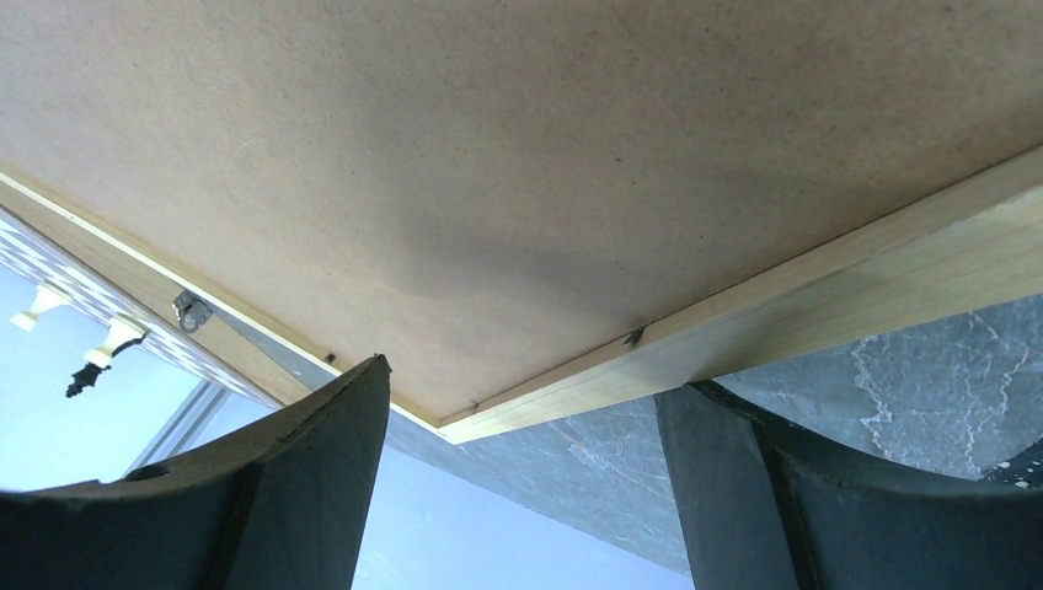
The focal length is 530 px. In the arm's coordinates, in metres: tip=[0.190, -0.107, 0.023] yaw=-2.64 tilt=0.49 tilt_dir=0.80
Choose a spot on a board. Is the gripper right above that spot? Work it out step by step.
Board: at (492, 161)
Spot straight below the gripper: (537, 337)
Offset right in the picture ≈ -0.010 m
Offset up in the picture ≈ 0.065 m
Picture right, in the arm's axes = (cos(yaw), sin(yaw)) = (cos(-2.64), sin(-2.64)) = (-0.877, -0.481)
Picture up, in the arm's axes = (-sin(yaw), cos(yaw)) = (0.481, -0.877)
Move = offset right * picture right + offset up * picture up = -0.010 * (-0.877, -0.481) + 0.065 * (0.481, -0.877) = (0.040, -0.052) m
Target = tip + move = (0.190, -0.107) + (0.040, -0.052) = (0.230, -0.159) m
Length of the move = sqrt(0.040^2 + (-0.052)^2) = 0.066 m
Lined up (within 0.02 m)? 0.066 >= 0.02, so no
